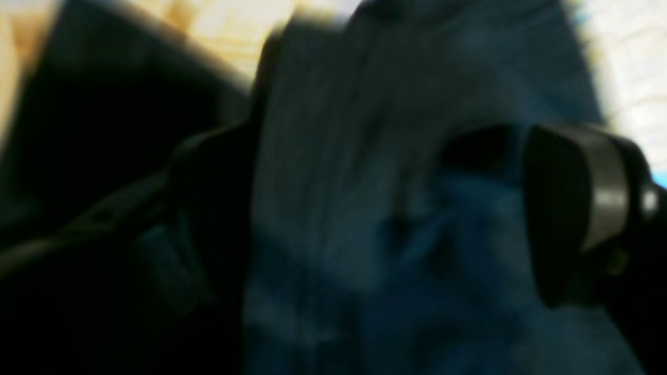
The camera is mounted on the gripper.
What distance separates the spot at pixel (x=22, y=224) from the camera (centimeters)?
11.2 centimeters.
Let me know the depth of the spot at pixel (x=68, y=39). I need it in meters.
0.122 meters.
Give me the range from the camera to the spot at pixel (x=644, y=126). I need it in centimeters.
16.7 centimeters.
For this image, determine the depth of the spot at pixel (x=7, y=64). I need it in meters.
0.120 meters.
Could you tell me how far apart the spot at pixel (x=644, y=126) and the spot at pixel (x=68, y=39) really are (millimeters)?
206 millimeters.
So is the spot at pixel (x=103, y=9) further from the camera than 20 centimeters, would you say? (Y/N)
N.
